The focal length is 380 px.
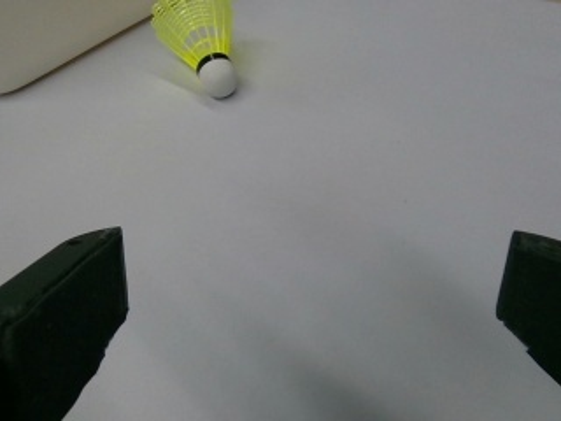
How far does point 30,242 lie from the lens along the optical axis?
0.702 feet

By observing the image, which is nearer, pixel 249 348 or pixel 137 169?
pixel 249 348

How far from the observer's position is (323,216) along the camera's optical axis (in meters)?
0.198

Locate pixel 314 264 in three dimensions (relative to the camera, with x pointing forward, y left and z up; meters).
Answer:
(0.181, -0.016, -0.025)

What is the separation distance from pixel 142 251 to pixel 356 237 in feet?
0.363

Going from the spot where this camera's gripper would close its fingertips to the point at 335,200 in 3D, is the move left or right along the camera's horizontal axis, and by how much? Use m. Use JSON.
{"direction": "right", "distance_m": 0.023}

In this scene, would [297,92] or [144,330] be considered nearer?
[144,330]

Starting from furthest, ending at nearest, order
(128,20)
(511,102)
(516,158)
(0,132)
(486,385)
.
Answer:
1. (128,20)
2. (0,132)
3. (511,102)
4. (516,158)
5. (486,385)

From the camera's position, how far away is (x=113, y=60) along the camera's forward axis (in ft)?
1.095

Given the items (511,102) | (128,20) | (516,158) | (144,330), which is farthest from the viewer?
(128,20)

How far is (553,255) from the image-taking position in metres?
0.074

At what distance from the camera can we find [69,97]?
30.6 centimetres

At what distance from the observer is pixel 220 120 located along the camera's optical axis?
26.0cm

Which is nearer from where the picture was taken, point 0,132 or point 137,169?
point 137,169

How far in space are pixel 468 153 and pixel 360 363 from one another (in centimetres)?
13.1

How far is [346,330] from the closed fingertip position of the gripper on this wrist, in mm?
68

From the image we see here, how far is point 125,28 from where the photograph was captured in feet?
1.183

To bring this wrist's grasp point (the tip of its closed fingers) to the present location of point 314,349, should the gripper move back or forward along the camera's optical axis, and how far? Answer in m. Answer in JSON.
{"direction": "forward", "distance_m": 0.044}

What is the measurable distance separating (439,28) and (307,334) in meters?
0.260

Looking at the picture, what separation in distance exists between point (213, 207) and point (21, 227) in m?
0.118

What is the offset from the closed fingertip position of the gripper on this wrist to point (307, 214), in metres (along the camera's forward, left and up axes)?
(0.087, -0.008, 0.004)

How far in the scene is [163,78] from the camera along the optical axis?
1.000 ft

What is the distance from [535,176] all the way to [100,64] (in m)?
0.340

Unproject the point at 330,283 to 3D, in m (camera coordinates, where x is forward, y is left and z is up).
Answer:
(0.174, -0.023, -0.033)

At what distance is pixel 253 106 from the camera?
0.266m

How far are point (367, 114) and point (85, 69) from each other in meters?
0.253

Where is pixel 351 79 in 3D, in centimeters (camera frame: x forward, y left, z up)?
(26.9, -5.0, 9.2)
